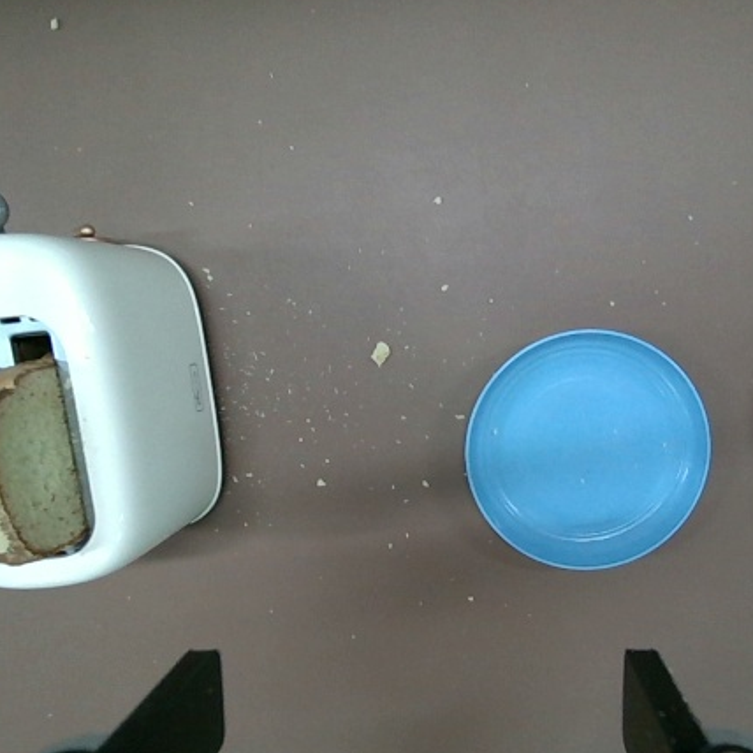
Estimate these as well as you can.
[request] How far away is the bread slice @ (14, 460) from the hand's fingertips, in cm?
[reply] about 31.1 centimetres
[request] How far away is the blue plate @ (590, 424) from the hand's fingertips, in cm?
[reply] about 42.5 centimetres
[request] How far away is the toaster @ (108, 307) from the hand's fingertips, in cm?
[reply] about 35.9 centimetres
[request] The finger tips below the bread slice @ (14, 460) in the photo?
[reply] yes
